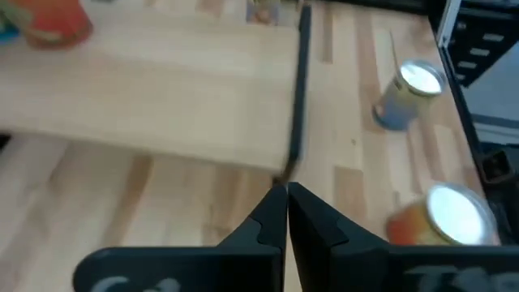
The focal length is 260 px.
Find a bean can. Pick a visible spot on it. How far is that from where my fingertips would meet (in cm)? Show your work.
Where the fingertips would meet: at (286, 194), depth ≈ 11.0 cm
Bean can: at (417, 84), depth ≈ 37.2 cm
Forward = object depth − fingertip depth = 37.2 − 11.0 = 26.2 cm
Right of the fingertips ≈ 21.2 cm
Down from the fingertips ≈ -11.0 cm
Total distance = √(forward² + right² + down²) = √(26.2² + 21.2² + (-11.0)²) = 35.5 cm
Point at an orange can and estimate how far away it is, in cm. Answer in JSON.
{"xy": [53, 23], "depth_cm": 25.7}
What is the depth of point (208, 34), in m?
0.314
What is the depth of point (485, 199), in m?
0.392
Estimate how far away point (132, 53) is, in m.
0.287
